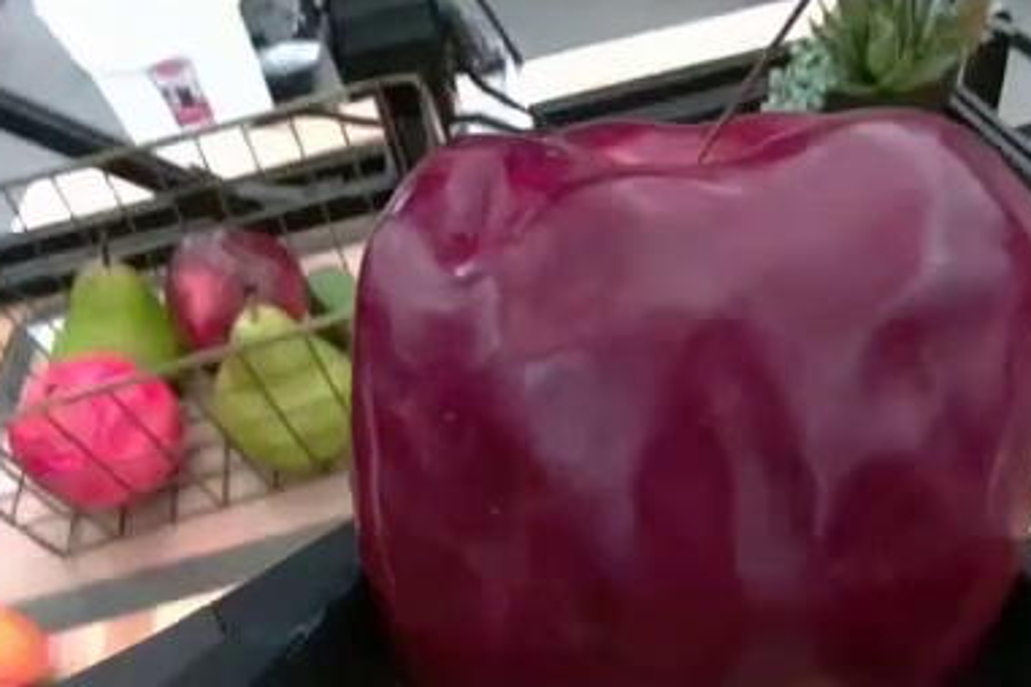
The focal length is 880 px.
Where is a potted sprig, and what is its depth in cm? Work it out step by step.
Pixel: (888, 44)
Edges: (796, 43), (980, 43)
Apparent size = 980 - 796 = 184 px
True size ≈ 11.3 cm
Depth = focal length * true size / apparent size = 880 * 11.3 / 184 = 54.0 cm
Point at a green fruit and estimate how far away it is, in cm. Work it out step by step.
Pixel: (282, 382)
Edges: (263, 463), (308, 335)
Apparent size = sqrt((308 - 263)^2 + (463 - 335)^2) = 136 px
True size ≈ 7.1 cm
Depth = focal length * true size / apparent size = 880 * 7.1 / 136 = 45.9 cm
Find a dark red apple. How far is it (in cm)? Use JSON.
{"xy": [704, 385], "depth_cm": 5.9}
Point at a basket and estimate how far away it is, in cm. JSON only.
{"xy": [288, 171], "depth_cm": 66.2}
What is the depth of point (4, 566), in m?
0.460
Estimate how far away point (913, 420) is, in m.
0.062
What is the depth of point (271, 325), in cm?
43.0
